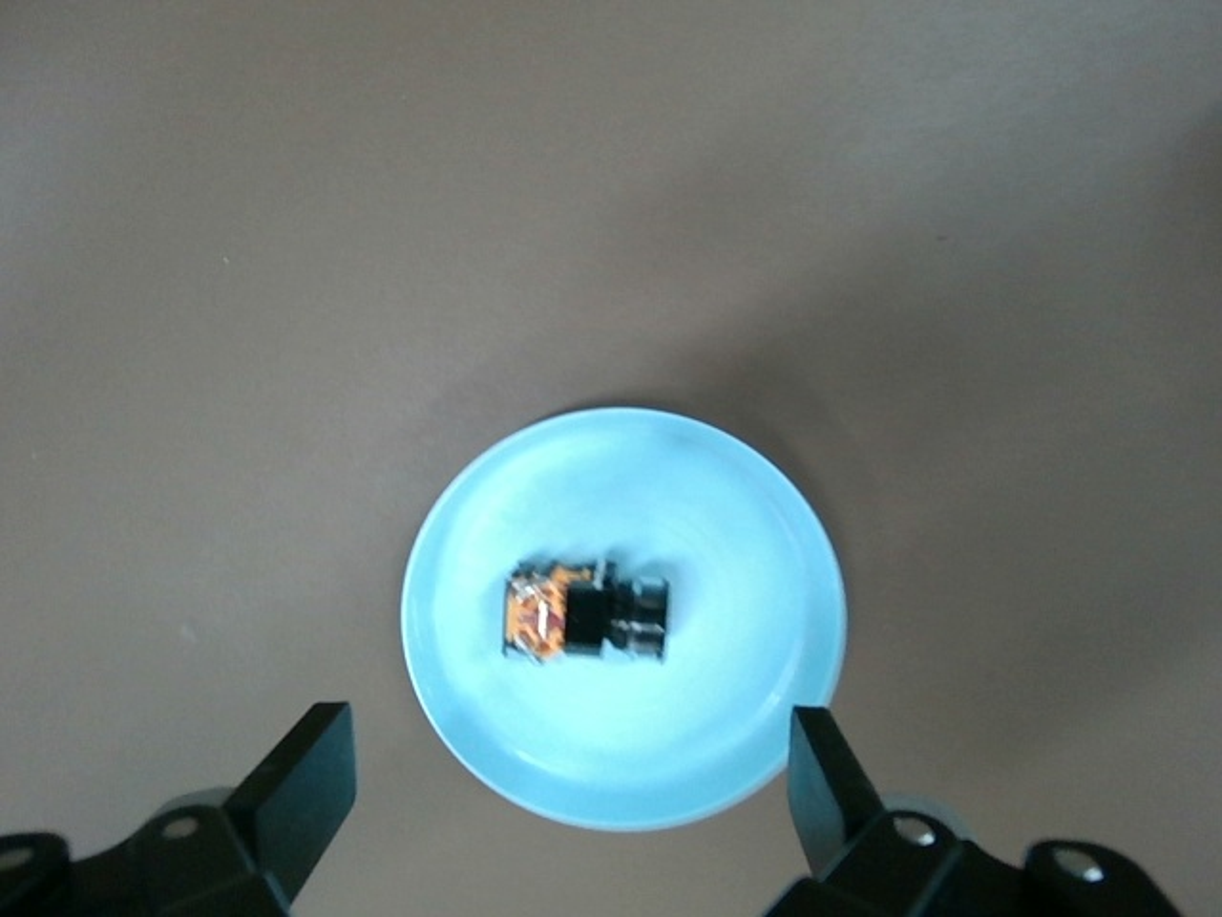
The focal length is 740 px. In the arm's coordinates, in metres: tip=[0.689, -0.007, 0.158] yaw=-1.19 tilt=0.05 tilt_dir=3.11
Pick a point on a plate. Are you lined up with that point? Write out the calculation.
Plate: pixel (631, 747)
Where the gripper would land: (598, 573)
Gap right in the image ≈ 0.012 m
Gap up in the image ≈ -0.086 m
Image right, in the arm's axes = (cos(yaw), sin(yaw)) = (cos(-1.19), sin(-1.19)) = (0.372, -0.928)
Image up, in the arm's axes = (-sin(yaw), cos(yaw)) = (0.928, 0.372)
Move = gap right × image right + gap up × image up = 0.012 × (0.372, -0.928) + (-0.086) × (0.928, 0.372) = (-0.075, -0.043) m
New position = tip + move = (0.689, -0.007) + (-0.075, -0.043) = (0.614, -0.050) m
Length of the move = √((-0.075)² + (-0.043)²) = 0.086 m
Lined up (within 0.02 m)? 0.086 ≥ 0.02, so no
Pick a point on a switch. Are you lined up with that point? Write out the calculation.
Switch: pixel (583, 612)
Where the gripper would land: (598, 573)
Gap right in the image ≈ -0.007 m
Gap up in the image ≈ -0.014 m
Image right, in the arm's axes = (cos(yaw), sin(yaw)) = (cos(-1.19), sin(-1.19)) = (0.372, -0.928)
Image up, in the arm's axes = (-sin(yaw), cos(yaw)) = (0.928, 0.372)
Move = gap right × image right + gap up × image up = -0.007 × (0.372, -0.928) + (-0.014) × (0.928, 0.372) = (-0.016, 0.001) m
New position = tip + move = (0.689, -0.007) + (-0.016, 0.001) = (0.673, -0.006) m
Length of the move = √((-0.016)² + 0.001²) = 0.016 m
Lined up (within 0.02 m)? 0.016 < 0.02, so yes
